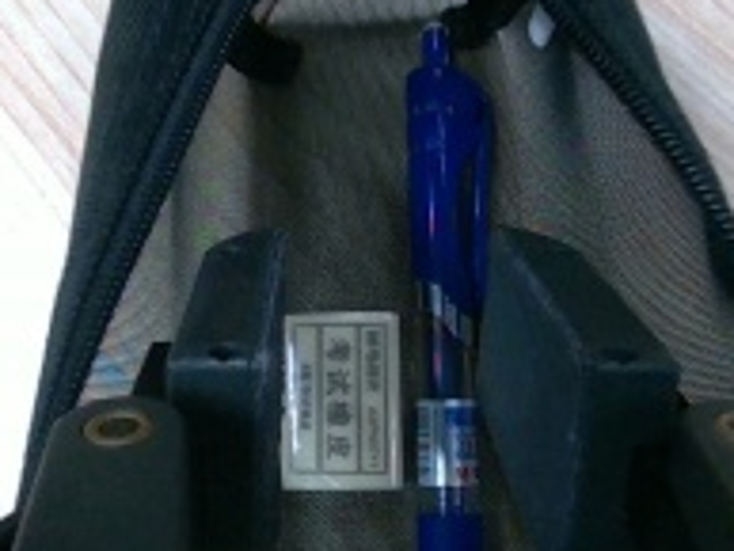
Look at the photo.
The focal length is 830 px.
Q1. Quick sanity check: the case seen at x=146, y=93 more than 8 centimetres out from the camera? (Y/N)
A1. Y

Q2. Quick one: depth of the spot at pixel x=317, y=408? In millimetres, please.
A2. 161

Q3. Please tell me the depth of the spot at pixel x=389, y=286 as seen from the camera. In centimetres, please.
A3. 16.8

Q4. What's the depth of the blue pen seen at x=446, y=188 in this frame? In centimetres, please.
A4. 15.6

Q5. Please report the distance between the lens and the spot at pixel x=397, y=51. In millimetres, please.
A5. 176

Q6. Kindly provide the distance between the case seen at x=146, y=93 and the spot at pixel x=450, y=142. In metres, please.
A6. 0.069

